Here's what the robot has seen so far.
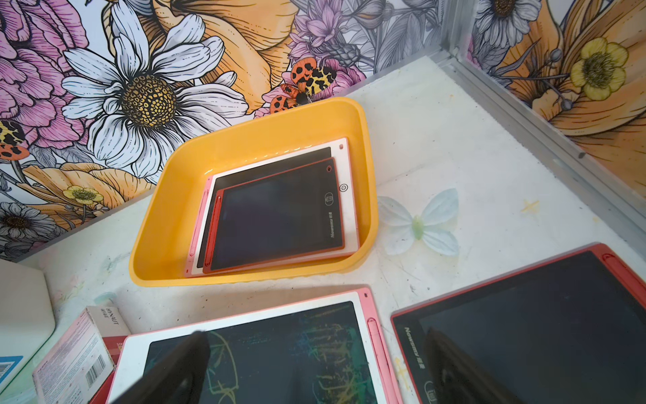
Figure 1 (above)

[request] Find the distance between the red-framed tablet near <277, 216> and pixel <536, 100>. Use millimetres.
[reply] Roughly 436 mm
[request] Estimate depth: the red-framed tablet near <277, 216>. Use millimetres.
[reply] Roughly 354 mm
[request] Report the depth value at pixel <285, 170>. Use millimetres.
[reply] Roughly 395 mm
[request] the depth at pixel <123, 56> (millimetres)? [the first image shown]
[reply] Roughly 352 mm
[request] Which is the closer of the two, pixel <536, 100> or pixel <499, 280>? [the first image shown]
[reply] Pixel <499, 280>
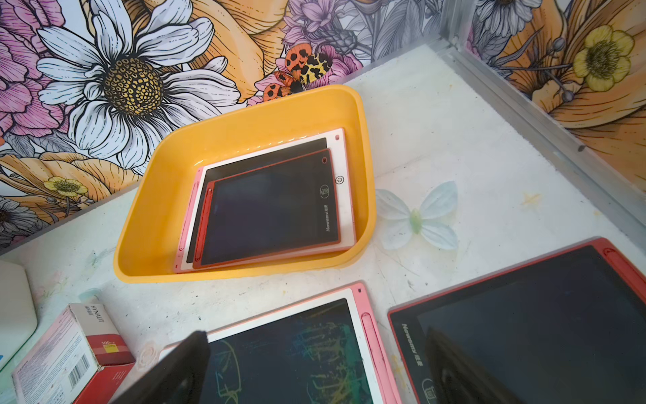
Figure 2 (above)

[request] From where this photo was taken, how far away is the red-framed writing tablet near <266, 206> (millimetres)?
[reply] Roughly 348 mm
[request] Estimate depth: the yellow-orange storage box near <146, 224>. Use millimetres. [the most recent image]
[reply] Roughly 351 mm
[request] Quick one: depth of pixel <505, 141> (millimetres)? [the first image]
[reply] Roughly 310 mm
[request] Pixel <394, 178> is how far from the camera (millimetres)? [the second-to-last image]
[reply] Roughly 336 mm
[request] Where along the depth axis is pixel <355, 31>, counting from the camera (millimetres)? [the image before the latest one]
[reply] Roughly 416 mm
